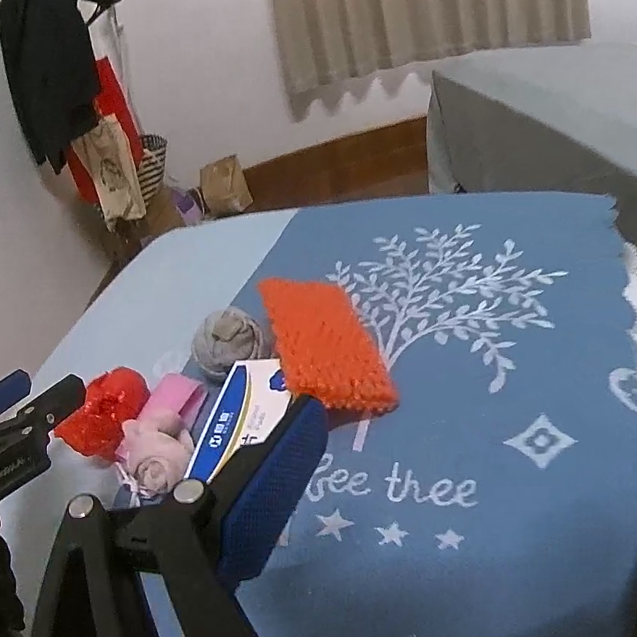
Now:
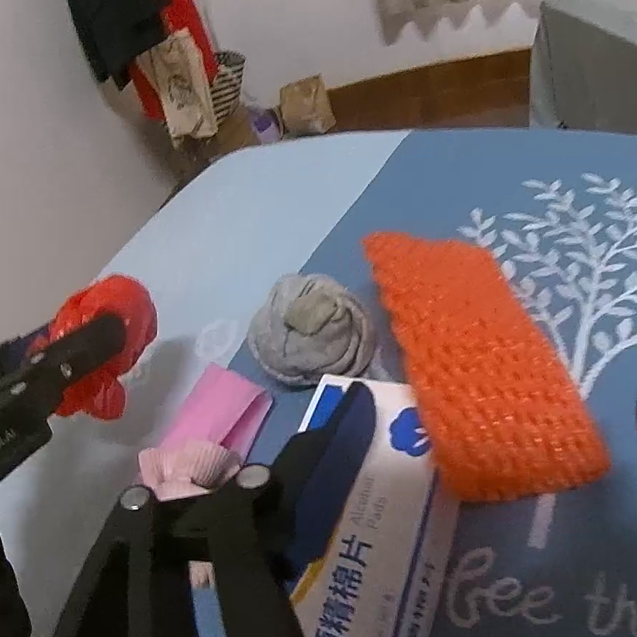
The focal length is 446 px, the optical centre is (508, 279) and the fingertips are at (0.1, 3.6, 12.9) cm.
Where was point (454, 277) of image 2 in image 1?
[315, 304]
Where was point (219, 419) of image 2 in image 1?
[175, 400]
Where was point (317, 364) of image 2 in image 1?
[232, 361]
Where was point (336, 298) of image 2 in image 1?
[243, 319]
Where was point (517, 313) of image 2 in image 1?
[353, 322]
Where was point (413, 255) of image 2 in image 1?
[289, 292]
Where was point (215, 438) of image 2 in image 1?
[174, 408]
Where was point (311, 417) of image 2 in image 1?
[228, 382]
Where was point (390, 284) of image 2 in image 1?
[274, 310]
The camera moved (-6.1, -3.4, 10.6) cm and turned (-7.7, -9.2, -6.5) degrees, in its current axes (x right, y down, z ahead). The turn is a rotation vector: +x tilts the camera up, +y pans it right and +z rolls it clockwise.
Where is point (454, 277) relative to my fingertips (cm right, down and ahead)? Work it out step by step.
In image 1: (315, 304)
Lens distortion: too large to triangulate
Estimated depth ≈ 17.9 cm
Right of the camera = (x - centre x) · depth / focal length = (454 - 508) · 17.9 / 446 = -2.2 cm
Down from the camera = (y - centre y) · depth / focal length = (277 - 279) · 17.9 / 446 = -0.1 cm
Offset = (right, down, depth) - fingertips = (-2.2, -0.1, 17.9) - (0.1, 3.6, 12.9) = (-2.3, -3.7, 5.0) cm
Between the fingers? no
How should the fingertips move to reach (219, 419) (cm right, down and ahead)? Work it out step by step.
In image 1: (175, 400)
Lens distortion: large, but it mostly cancels out here
Without the rotation = (175, 400) rotated by (7.7, 9.2, 6.5) degrees = (274, 299)
Parallax in y = 299 - 419 = -120 px
Pixels from centre = 299 - 279 = 20 px
Depth = (focal length · move down - pixels from centre · move ahead) / parallax = (446 · (-3.4) - 20 · 10.6) / (-120) = (-1516.4 - 212) / (-120) = -1728.4 / (-120) = 14.4 cm
Right of the camera ≈ -11.6 cm
Down from the camera ≈ 5.6 cm
Offset = (right, down, depth) - fingertips = (-11.6, 5.6, 14.4) - (0.1, 3.6, 12.9) = (-11.7, 2.0, 1.5) cm
Between the fingers? no
